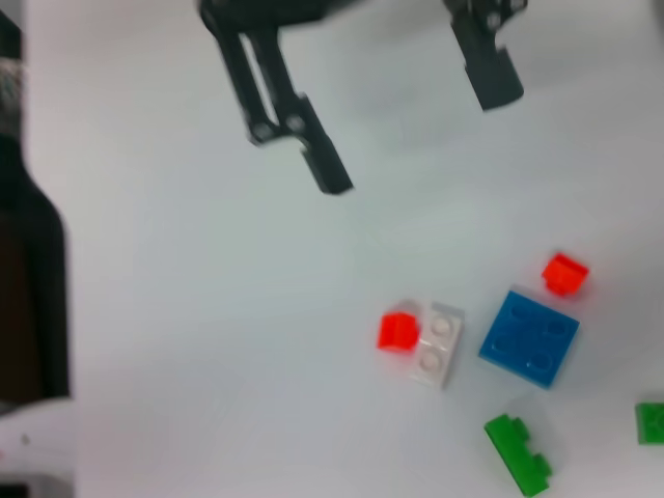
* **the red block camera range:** 11 inches
